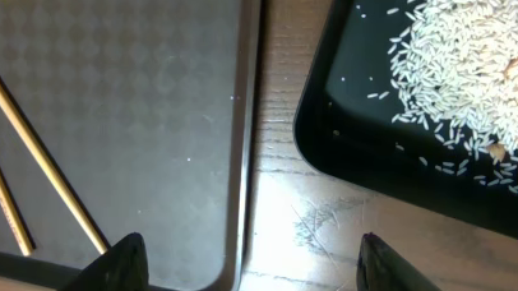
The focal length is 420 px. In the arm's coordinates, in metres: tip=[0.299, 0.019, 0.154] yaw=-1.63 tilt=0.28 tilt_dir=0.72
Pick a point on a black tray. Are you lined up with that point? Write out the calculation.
Black tray: at (354, 133)
Going straight down, the gripper lands at: (297, 131)
Gap right in the image ≈ 0.031 m
Gap up in the image ≈ -0.009 m
Image right, in the arm's axes = (cos(yaw), sin(yaw)) = (cos(-1.63), sin(-1.63)) = (-0.059, -0.998)
Image up, in the arm's axes = (-sin(yaw), cos(yaw)) = (0.998, -0.059)
Move = gap right × image right + gap up × image up = 0.031 × (-0.059, -0.998) + (-0.009) × (0.998, -0.059) = (-0.011, -0.030) m
Goal = tip + move = (0.299, 0.019) + (-0.011, -0.030) = (0.288, -0.011) m
Distance to move = √((-0.011)² + (-0.030)²) = 0.032 m
Lined up (within 0.02 m)? 0.032 ≥ 0.02, so no
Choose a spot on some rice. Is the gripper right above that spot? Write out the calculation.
Rice: at (481, 32)
Going straight down, the gripper lands at: (297, 131)
Gap right in the image ≈ 0.092 m
Gap up in the image ≈ 0.052 m
Image right, in the arm's axes = (cos(yaw), sin(yaw)) = (cos(-1.63), sin(-1.63)) = (-0.059, -0.998)
Image up, in the arm's axes = (-sin(yaw), cos(yaw)) = (0.998, -0.059)
Move = gap right × image right + gap up × image up = 0.092 × (-0.059, -0.998) + 0.052 × (0.998, -0.059) = (0.046, -0.095) m
Goal = tip + move = (0.299, 0.019) + (0.046, -0.095) = (0.345, -0.076) m
Distance to move = √(0.046² + (-0.095)²) = 0.106 m
Lined up (within 0.02 m)? 0.106 ≥ 0.02, so no
